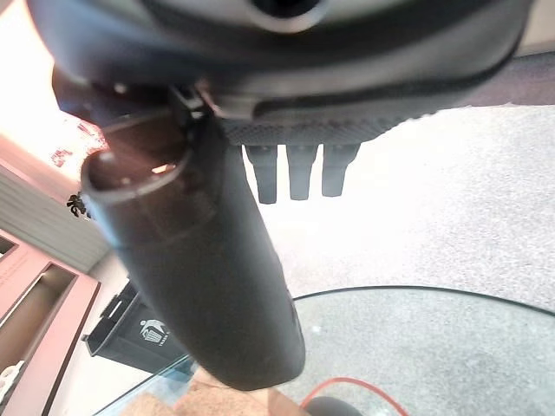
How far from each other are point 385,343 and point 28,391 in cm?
185.0

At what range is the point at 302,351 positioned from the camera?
0.092m

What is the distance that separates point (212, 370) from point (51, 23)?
87 millimetres

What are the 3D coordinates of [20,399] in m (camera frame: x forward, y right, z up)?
(1.277, -1.291, -0.928)

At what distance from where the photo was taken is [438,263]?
1.820 ft

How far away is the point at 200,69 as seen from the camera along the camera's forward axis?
0.161ft

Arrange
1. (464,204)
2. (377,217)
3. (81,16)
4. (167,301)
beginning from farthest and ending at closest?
(377,217) → (464,204) → (167,301) → (81,16)

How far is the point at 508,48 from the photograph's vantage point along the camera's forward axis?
0.153 feet

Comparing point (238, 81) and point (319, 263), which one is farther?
point (319, 263)

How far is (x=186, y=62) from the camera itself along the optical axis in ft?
0.157

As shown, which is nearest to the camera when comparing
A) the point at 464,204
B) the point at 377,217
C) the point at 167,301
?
the point at 167,301

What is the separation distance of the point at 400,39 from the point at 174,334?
8.5 centimetres

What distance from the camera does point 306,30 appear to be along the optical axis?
44mm

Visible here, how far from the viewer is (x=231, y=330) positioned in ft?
0.233

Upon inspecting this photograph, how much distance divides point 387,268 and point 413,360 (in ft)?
0.688

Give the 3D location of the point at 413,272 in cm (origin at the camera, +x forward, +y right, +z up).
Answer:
(58.3, 30.7, -12.5)

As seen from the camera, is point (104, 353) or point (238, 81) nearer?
point (238, 81)

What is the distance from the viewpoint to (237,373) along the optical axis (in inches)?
3.07

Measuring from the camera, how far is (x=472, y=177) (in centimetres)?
61.9

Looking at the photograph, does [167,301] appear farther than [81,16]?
Yes

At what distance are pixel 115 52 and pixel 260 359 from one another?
81 millimetres

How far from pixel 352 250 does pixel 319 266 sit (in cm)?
12.0

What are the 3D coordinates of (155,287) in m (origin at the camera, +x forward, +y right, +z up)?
(0.063, -0.029, -0.017)
